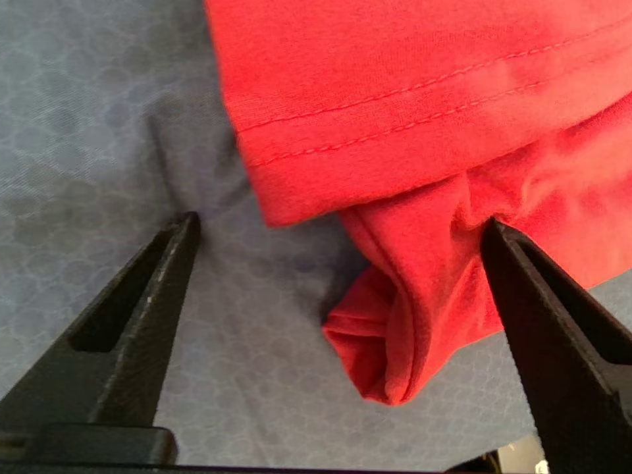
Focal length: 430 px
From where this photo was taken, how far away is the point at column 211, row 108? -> 104 millimetres
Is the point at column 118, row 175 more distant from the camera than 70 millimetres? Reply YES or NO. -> YES
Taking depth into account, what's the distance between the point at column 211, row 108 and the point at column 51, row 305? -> 61 millimetres
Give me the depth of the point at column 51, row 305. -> 101 millimetres
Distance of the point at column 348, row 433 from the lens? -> 149 millimetres
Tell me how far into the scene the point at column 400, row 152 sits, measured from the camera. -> 106 millimetres
